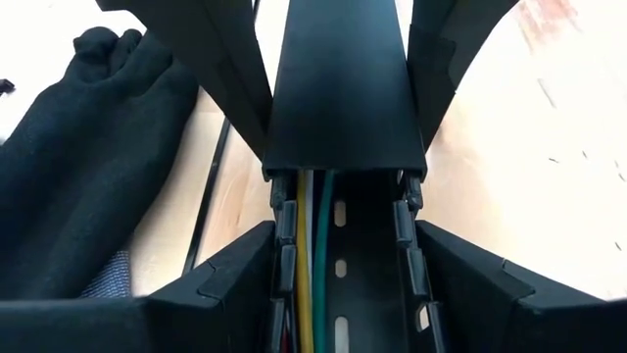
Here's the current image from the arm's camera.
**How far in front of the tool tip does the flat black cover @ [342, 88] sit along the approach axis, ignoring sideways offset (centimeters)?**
Looks like 1.5 centimeters.

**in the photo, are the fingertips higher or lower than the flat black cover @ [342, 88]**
The fingertips are lower in the photo.

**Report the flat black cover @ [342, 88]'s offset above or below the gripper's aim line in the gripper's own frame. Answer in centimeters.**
Go 4.8 centimeters up.

